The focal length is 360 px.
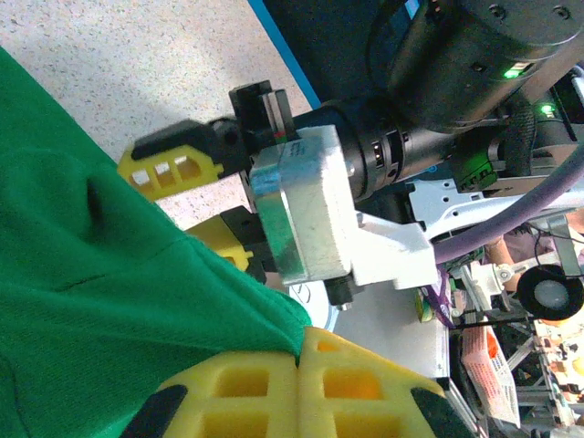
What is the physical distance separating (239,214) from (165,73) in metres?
0.243

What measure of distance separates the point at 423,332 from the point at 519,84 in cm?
70.3

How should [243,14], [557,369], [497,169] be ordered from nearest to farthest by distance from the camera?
[497,169]
[243,14]
[557,369]

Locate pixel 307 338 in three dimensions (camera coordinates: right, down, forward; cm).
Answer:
(0.4, 2.8, 8.2)

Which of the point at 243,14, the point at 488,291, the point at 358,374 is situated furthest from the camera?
the point at 488,291

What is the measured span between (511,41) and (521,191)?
0.129 metres

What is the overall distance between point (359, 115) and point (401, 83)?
0.028m

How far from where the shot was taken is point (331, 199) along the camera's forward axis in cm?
10.8

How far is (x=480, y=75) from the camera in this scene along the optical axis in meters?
0.139

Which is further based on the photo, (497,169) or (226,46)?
(226,46)

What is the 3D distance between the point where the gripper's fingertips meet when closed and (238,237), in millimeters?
96

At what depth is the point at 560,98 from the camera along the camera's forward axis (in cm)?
22.0

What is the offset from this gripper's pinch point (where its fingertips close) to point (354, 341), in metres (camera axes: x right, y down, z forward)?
(0.090, 0.145, 0.422)

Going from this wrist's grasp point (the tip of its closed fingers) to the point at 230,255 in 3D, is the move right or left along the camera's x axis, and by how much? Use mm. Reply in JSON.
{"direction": "left", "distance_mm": 32}

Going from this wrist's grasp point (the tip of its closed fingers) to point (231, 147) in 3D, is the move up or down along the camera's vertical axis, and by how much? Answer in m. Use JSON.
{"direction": "up", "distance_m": 0.066}

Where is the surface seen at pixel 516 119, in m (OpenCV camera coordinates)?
(0.121, -0.053, 0.189)

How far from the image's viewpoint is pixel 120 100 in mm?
315

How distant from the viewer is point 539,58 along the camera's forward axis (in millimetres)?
131

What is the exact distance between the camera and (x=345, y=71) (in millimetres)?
652

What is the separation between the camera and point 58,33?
286 mm

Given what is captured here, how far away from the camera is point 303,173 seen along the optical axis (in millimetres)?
109

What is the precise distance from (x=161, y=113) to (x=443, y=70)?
28.3 centimetres

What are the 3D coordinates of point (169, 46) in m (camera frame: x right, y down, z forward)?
(-0.135, -0.189, 0.387)

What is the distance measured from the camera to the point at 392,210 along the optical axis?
1.308 ft

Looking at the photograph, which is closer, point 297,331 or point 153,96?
point 297,331

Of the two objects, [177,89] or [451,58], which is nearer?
[451,58]

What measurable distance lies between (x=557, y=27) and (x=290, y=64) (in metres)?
0.554
